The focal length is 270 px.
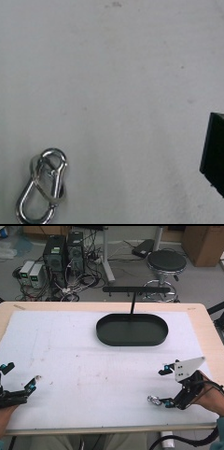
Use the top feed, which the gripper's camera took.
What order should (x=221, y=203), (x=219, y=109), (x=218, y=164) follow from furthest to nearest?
(x=219, y=109), (x=221, y=203), (x=218, y=164)

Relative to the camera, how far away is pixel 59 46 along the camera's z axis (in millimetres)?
211

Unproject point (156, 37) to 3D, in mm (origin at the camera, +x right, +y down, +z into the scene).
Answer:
(36, -63, 240)

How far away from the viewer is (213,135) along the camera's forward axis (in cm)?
10.0

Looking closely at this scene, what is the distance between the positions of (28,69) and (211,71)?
14.5 cm

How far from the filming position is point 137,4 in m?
0.256

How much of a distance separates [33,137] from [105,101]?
0.194 ft

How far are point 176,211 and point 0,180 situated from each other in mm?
108

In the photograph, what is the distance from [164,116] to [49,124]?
0.269ft

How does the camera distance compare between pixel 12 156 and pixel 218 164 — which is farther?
pixel 12 156

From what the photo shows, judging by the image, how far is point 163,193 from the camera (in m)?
0.174

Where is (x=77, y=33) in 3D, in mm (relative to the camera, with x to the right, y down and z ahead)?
(-29, -66, 222)

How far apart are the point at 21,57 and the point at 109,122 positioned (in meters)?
0.085

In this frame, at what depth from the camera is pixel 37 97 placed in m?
0.184

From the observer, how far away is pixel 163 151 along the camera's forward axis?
188 mm

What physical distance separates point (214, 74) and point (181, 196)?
4.22 inches

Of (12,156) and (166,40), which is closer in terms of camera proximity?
(12,156)

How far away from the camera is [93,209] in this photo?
158mm

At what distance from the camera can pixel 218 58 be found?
244mm

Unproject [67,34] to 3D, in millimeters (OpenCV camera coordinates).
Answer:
(-37, -64, 219)

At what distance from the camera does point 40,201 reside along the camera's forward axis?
151 millimetres

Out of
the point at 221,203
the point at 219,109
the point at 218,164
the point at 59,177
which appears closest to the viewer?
the point at 218,164

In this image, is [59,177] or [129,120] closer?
[59,177]
